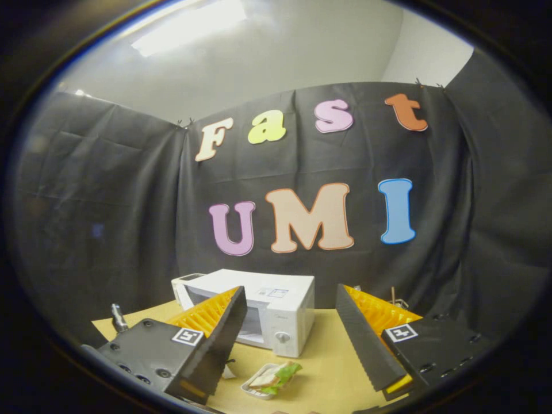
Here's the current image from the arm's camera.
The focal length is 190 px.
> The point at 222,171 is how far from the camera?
about 98.2 cm
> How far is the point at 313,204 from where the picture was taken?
about 77.4 cm
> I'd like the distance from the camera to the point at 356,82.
about 74.5 cm
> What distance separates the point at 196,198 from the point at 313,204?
about 69.2 cm
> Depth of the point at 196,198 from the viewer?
about 103.5 cm
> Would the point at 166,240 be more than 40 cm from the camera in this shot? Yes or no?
yes
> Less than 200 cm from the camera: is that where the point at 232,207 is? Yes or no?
yes
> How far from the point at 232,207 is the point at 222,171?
about 24.6 cm
